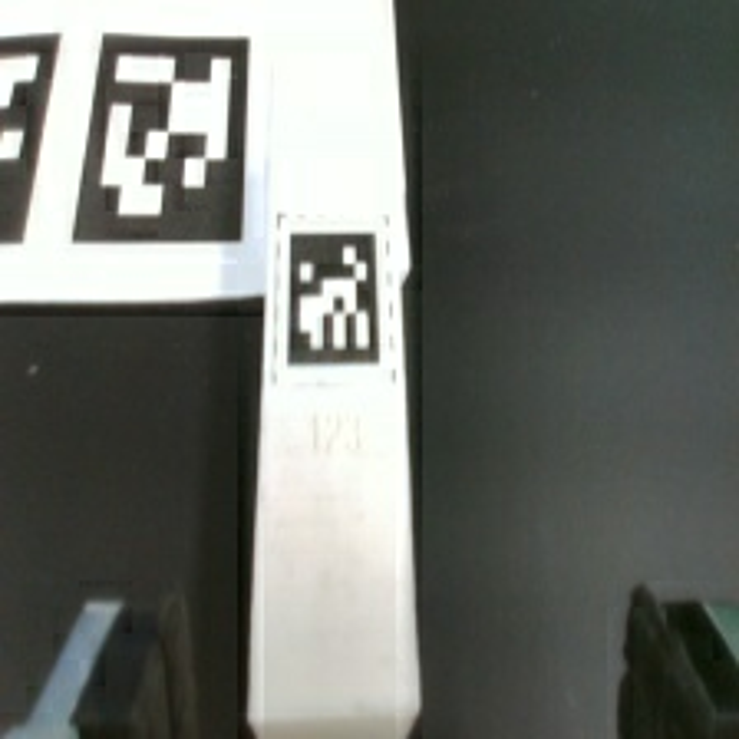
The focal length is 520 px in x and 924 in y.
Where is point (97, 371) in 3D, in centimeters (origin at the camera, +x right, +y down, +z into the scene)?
(-7.4, 0.1, 14.0)

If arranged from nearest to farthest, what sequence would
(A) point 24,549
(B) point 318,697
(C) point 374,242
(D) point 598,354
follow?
(B) point 318,697 < (C) point 374,242 < (A) point 24,549 < (D) point 598,354

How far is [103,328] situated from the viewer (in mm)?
144

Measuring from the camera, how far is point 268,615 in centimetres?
8.6

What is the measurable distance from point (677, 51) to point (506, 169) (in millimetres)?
73

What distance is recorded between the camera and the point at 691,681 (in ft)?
0.23

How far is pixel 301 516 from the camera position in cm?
8.9

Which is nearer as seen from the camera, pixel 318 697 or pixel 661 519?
pixel 318 697

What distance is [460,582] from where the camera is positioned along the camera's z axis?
0.13m

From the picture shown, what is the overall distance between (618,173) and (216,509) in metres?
0.14

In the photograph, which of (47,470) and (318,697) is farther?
(47,470)

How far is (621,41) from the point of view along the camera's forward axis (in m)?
0.18

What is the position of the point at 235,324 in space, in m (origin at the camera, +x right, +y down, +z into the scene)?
(-0.039, -0.006, 0.146)

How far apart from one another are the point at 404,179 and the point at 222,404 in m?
0.07

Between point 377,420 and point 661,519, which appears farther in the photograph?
point 661,519

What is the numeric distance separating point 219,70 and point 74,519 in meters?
0.09

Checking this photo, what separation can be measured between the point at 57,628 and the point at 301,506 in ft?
0.23

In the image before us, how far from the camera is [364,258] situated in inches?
4.07

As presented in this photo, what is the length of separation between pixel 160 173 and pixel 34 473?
0.195 ft

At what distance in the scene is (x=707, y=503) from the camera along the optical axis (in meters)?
0.14

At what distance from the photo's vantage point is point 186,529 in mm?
129

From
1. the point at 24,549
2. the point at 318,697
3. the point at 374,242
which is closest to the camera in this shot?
the point at 318,697

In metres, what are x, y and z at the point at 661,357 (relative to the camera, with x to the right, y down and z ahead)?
(0.082, -0.001, 0.149)
